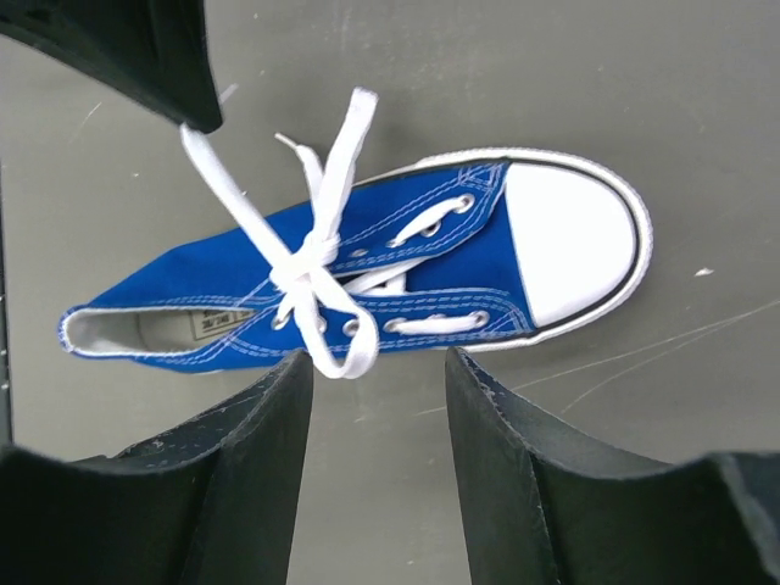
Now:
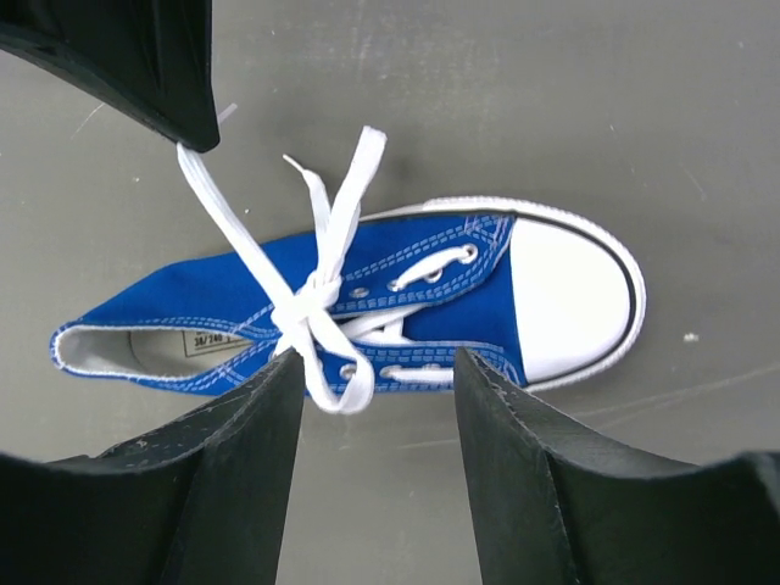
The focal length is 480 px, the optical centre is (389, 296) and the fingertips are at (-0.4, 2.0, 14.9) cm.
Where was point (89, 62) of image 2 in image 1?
[85, 31]
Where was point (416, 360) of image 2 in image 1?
[419, 309]
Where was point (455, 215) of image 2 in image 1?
[448, 168]
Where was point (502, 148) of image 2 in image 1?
[492, 103]
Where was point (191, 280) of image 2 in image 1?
[195, 261]
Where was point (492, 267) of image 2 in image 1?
[489, 213]
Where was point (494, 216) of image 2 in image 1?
[487, 164]
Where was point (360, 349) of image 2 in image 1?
[361, 303]
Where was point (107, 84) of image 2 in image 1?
[104, 55]
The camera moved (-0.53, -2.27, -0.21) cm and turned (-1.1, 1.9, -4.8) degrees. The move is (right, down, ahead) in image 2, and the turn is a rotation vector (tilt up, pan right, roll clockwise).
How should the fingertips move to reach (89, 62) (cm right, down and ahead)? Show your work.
Same point in image 1: (85, 31)
Lens distortion: small
With the camera's turn undone = (85, 31) rotated by (1.1, -1.9, 4.8) degrees = (83, -13)
Parallax in y = -13 - 62 = -75 px
Pixels from centre = -13 - 296 = -309 px
Depth = (focal length × move down - pixels from centre × move ahead) / parallax = (480 × (-2.27) - (-309) × (-0.21)) / (-75) = (-1089.6 - 64.89) / (-75) = -1154.49 / (-75) = 15.4 cm
Right of the camera ≈ -9.8 cm
Down from the camera ≈ -7.6 cm
Offset = (right, down, depth) - fingertips = (-9.8, -7.6, 15.4) - (-0.4, 2.0, 14.9) = (-9.4, -9.6, 0.5) cm
Between the fingers? no
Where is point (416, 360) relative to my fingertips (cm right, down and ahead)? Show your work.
Same point in image 1: (419, 309)
Lens distortion: small
With the camera's turn undone = (419, 309) rotated by (1.1, -1.9, 4.8) degrees = (402, 302)
Parallax in y = 302 - 360 = -58 px
Pixels from centre = 302 - 296 = 6 px
Depth = (focal length × move down - pixels from centre × move ahead) / parallax = (480 × (-2.27) - 6 × (-0.21)) / (-58) = (-1089.6 - (-1.26)) / (-58) = -1088.34 / (-58) = 18.8 cm
Right of the camera = (x - centre x) × depth / focal length = (416 - 389) × 18.8 / 480 = 1.1 cm
Down from the camera = (y - centre y) × depth / focal length = (360 - 296) × 18.8 / 480 = 2.5 cm
Offset = (right, down, depth) - fingertips = (1.1, 2.5, 18.8) - (-0.4, 2.0, 14.9) = (1.5, 0.5, 3.9) cm
Between the fingers? no
